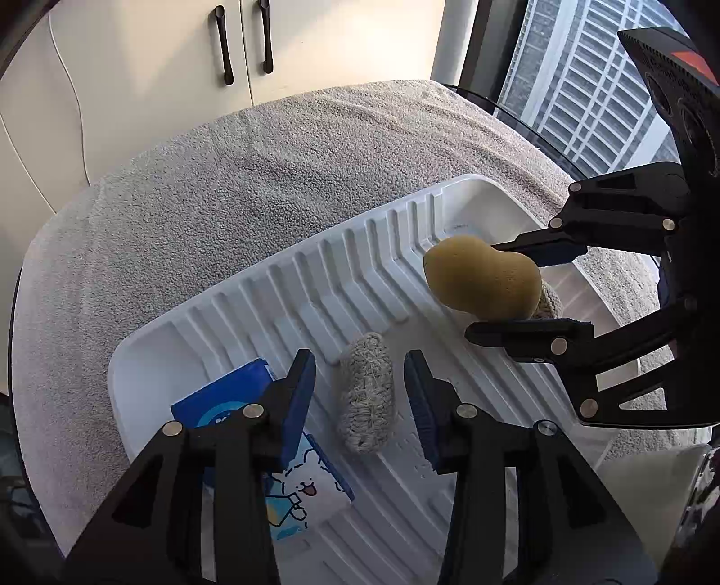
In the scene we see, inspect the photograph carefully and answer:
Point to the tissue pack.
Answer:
[292,472]

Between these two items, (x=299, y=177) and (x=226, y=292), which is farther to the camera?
(x=299, y=177)

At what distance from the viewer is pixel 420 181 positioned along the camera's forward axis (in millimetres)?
212

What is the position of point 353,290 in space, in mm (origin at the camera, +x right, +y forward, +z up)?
(-2, 158, -1)

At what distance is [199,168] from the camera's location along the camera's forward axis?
0.211 m

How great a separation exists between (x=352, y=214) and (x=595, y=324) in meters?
0.190

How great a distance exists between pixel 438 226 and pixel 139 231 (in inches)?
9.19

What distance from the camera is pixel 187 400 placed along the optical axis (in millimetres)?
97

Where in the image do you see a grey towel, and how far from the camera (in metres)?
[225, 203], 0.189 metres

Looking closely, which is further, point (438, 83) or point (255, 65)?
point (438, 83)

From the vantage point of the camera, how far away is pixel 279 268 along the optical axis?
0.131m

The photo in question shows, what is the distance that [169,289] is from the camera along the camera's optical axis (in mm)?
151

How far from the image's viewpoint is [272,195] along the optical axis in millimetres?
191

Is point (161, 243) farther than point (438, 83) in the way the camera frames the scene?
No

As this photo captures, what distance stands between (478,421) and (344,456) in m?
0.073

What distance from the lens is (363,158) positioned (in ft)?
0.729

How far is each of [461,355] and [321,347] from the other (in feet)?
0.247

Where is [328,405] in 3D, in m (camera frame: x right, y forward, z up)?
(-0.014, 0.126, -0.057)

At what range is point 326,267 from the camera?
0.483 feet
